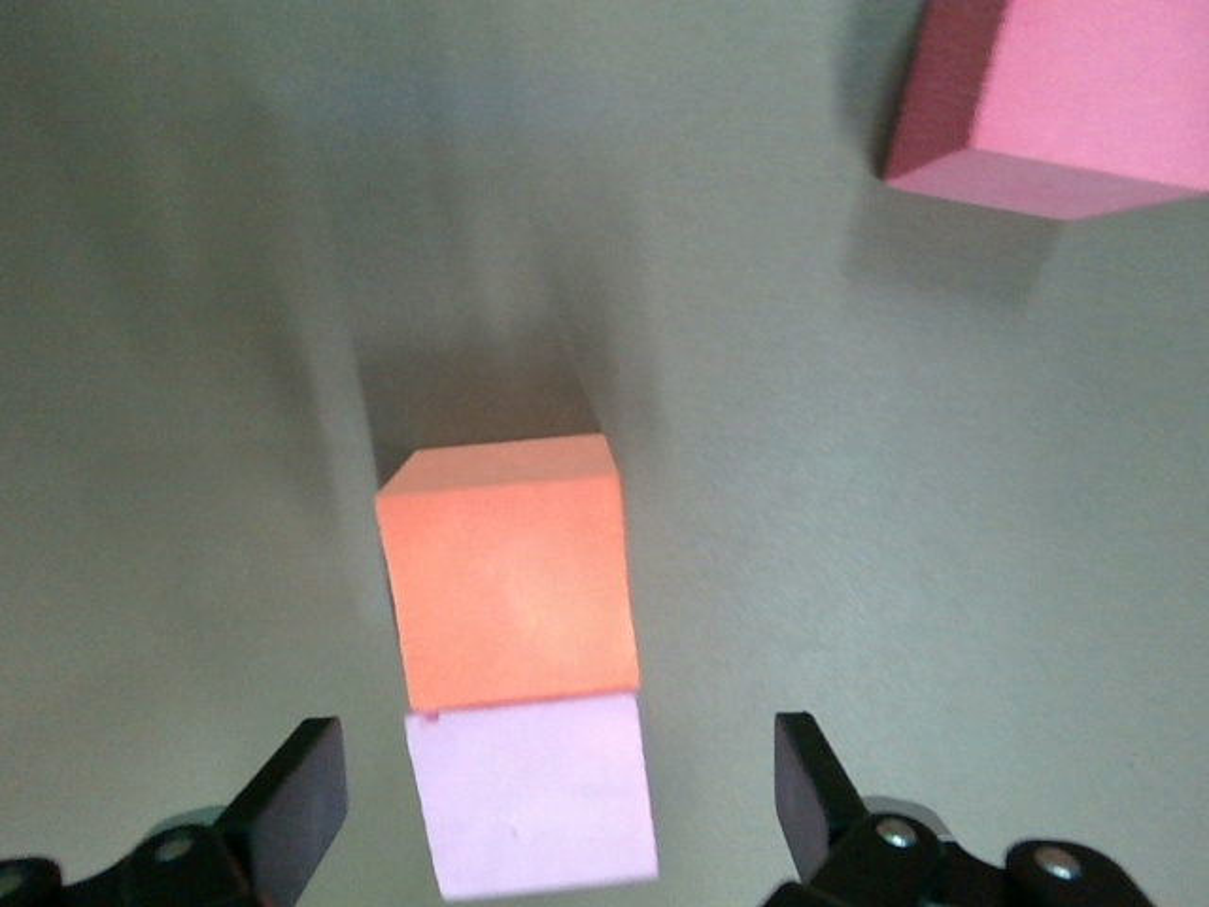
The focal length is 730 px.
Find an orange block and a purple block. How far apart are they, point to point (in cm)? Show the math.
Orange block: pixel (501, 533), depth ≈ 18.2 cm
Purple block: pixel (535, 802), depth ≈ 19.8 cm
Difference across the image ≈ 7.5 cm
Depth difference = 19.8 - 18.2 = 1.6 cm
Straight-line distance = sqrt(difference across the image^2 + depth difference^2) = sqrt(7.5^2 + 1.6^2) = 7.7 cm
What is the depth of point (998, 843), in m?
0.271
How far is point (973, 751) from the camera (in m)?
0.263
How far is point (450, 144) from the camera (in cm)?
22.2
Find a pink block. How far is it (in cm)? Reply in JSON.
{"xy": [1051, 108], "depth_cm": 16.4}
